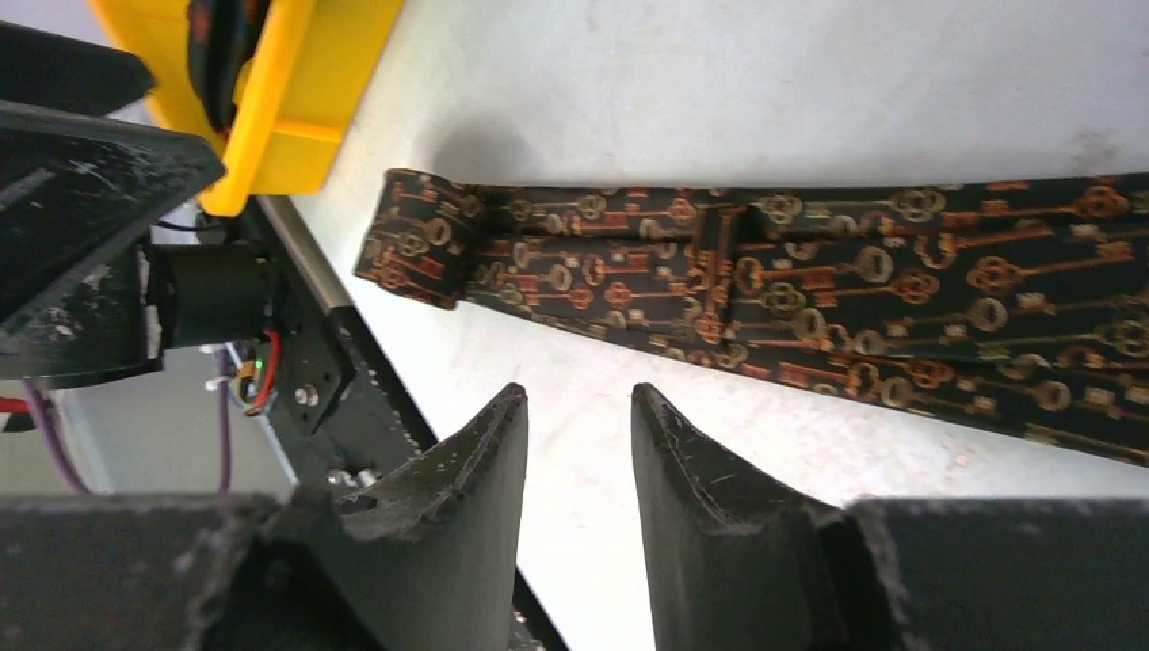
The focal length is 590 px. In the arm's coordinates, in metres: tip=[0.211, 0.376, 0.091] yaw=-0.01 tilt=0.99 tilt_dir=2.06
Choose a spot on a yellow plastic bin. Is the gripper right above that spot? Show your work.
Yellow plastic bin: at (324, 34)
Where the gripper would land: (703, 363)
Gap right in the picture ≈ -0.172 m
Gap up in the picture ≈ 0.148 m
Picture right, in the arm's axes = (cos(yaw), sin(yaw)) = (cos(-0.01), sin(-0.01)) = (1.000, -0.010)
Picture up, in the arm's axes = (-sin(yaw), cos(yaw)) = (0.010, 1.000)
Move = gap right × picture right + gap up × picture up = -0.172 × (1.000, -0.010) + 0.148 × (0.010, 1.000) = (-0.171, 0.150) m
Target = tip + move = (0.211, 0.376) + (-0.171, 0.150) = (0.040, 0.526) m
Length of the move = √((-0.171)² + 0.150²) = 0.227 m
Lined up (within 0.02 m)? 0.227 ≥ 0.02, so no
